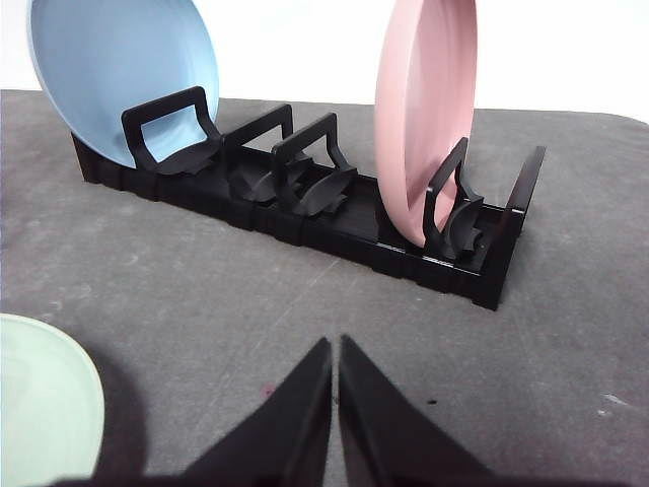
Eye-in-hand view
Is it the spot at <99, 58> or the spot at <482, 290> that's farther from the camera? spot at <99, 58>
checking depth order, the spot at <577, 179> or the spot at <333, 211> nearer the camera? spot at <333, 211>
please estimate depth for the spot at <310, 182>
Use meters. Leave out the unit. 0.450
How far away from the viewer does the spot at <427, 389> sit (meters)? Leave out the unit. 0.259
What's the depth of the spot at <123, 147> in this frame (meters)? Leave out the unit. 0.425
